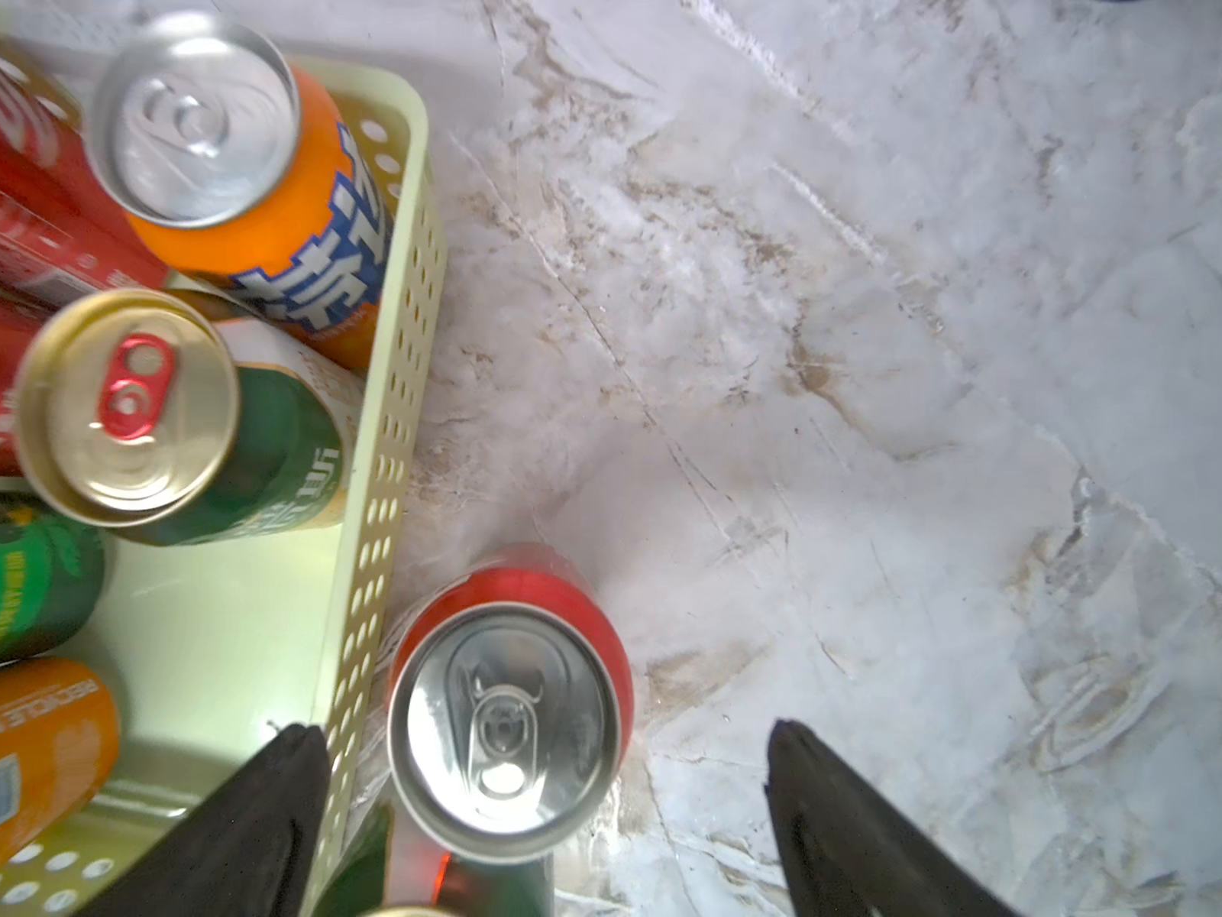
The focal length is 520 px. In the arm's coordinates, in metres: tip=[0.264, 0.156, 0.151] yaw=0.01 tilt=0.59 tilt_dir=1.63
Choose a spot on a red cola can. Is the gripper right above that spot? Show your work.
Red cola can: pixel (514, 682)
Spot straight below the gripper: (554, 699)
Offset right in the image ~ -0.010 m
Offset up in the image ~ 0.003 m
Image right, in the arm's axes = (cos(yaw), sin(yaw)) = (cos(0.01), sin(0.01)) = (1.000, 0.010)
Image up, in the arm's axes = (-sin(yaw), cos(yaw)) = (-0.010, 1.000)
Move = offset right * image right + offset up * image up = -0.010 * (1.000, 0.010) + 0.003 * (-0.010, 1.000) = (-0.010, 0.003) m
New position = tip + move = (0.264, 0.156) + (-0.010, 0.003) = (0.254, 0.159) m
Length of the move = sqrt((-0.010)**2 + 0.003**2) = 0.010 m
Lined up (within 0.02 m)? 0.010 < 0.02, so yes
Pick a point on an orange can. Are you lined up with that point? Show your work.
Orange can: pixel (224, 150)
Spot straight below the gripper: (554, 699)
Offset right in the image ~ -0.085 m
Offset up in the image ~ 0.125 m
Image right, in the arm's axes = (cos(yaw), sin(yaw)) = (cos(0.01), sin(0.01)) = (1.000, 0.010)
Image up, in the arm's axes = (-sin(yaw), cos(yaw)) = (-0.010, 1.000)
Move = offset right * image right + offset up * image up = -0.085 * (1.000, 0.010) + 0.125 * (-0.010, 1.000) = (-0.086, 0.124) m
New position = tip + move = (0.264, 0.156) + (-0.086, 0.124) = (0.178, 0.280) m
Length of the move = sqrt((-0.086)**2 + 0.124**2) = 0.151 m
Lined up (within 0.02 m)? 0.151 >= 0.02, so no
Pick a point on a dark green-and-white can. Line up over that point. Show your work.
Dark green-and-white can: pixel (188, 422)
Spot straight below the gripper: (554, 699)
Offset right in the image ~ -0.088 m
Offset up in the image ~ 0.060 m
Image right, in the arm's axes = (cos(yaw), sin(yaw)) = (cos(0.01), sin(0.01)) = (1.000, 0.010)
Image up, in the arm's axes = (-sin(yaw), cos(yaw)) = (-0.010, 1.000)
Move = offset right * image right + offset up * image up = -0.088 * (1.000, 0.010) + 0.060 * (-0.010, 1.000) = (-0.089, 0.059) m
New position = tip + move = (0.264, 0.156) + (-0.089, 0.059) = (0.175, 0.215) m
Length of the move = sqrt((-0.089)**2 + 0.059**2) = 0.107 m
Lined up already (within 0.02 m)? 0.107 >= 0.02, so no
